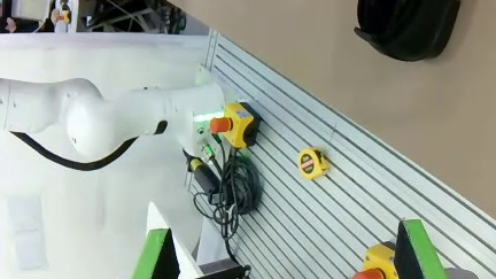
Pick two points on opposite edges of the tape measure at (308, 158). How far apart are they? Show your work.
Real size ≈ 6.0 cm
Edges: (303, 149), (319, 176)
Size in pixels = sqrt((319 - 303)^2 + (176 - 149)^2) = 31 px
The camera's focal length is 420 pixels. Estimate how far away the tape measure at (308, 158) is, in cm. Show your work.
Distance from the camera = focal length * real size / size in pixels = 420 * 6.0 / 31 = 81.3 cm
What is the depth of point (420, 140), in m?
0.451
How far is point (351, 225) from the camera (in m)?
0.733
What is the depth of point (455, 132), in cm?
41.4
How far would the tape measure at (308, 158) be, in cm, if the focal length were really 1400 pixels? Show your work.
Distance from the camera = focal length * real size / size in pixels = 1400 * 6.0 / 31 = 271.0 cm
